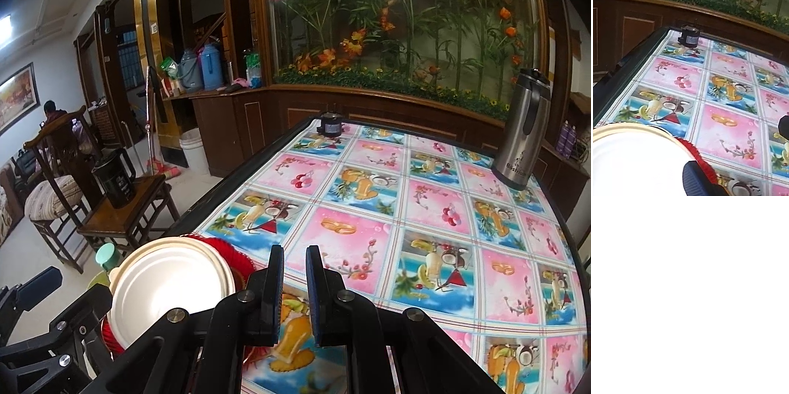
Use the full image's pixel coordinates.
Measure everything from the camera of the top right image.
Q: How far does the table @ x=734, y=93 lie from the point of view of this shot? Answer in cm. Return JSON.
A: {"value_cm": 50.5}
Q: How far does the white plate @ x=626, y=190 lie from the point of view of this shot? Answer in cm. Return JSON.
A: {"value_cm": 18.2}
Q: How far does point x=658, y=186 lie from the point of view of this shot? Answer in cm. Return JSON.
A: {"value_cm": 19.5}
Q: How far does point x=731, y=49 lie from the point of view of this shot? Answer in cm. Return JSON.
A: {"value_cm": 73.6}
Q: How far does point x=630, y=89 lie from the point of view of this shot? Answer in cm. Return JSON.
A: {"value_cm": 41.4}
